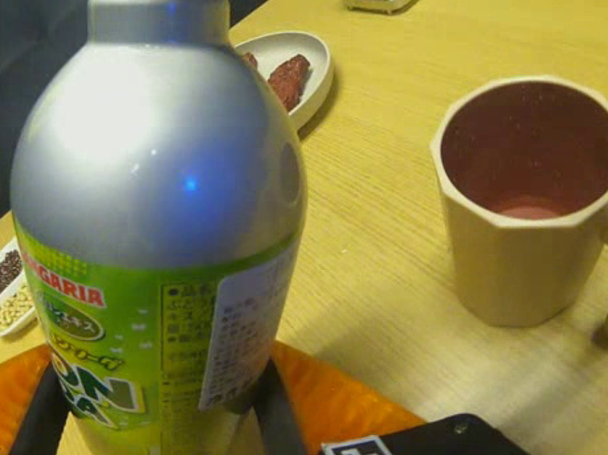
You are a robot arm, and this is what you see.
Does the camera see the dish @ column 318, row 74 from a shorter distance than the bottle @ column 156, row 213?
No

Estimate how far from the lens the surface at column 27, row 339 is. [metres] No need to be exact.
0.31 m

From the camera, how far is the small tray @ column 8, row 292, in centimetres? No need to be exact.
35 cm

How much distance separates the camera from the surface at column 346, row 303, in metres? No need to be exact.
0.25 m

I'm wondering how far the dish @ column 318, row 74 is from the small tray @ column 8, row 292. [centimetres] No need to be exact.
39 cm

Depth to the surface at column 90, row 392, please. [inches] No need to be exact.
4 in

